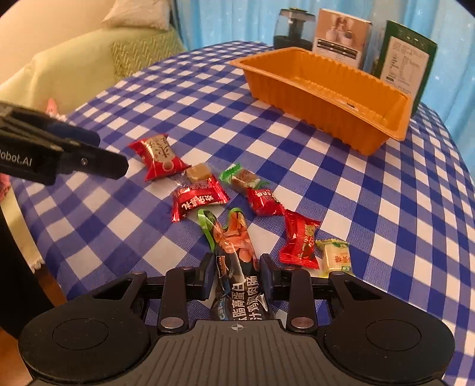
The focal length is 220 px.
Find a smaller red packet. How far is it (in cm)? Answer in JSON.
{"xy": [261, 200], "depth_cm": 18.9}
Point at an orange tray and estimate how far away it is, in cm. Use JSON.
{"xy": [350, 107], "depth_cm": 22.1}
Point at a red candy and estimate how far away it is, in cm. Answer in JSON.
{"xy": [160, 160], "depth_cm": 20.9}
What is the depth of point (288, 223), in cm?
17.6
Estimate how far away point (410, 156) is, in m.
0.273
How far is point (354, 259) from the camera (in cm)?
17.2
